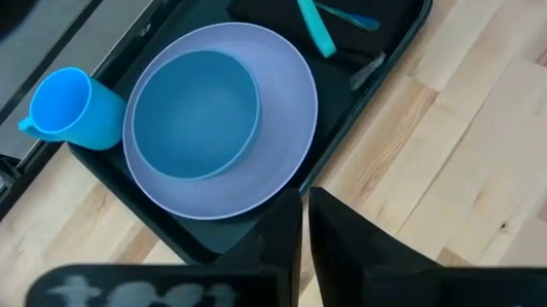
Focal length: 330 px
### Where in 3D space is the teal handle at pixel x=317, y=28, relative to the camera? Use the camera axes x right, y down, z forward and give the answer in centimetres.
(5.1, -14.7, 42.0)

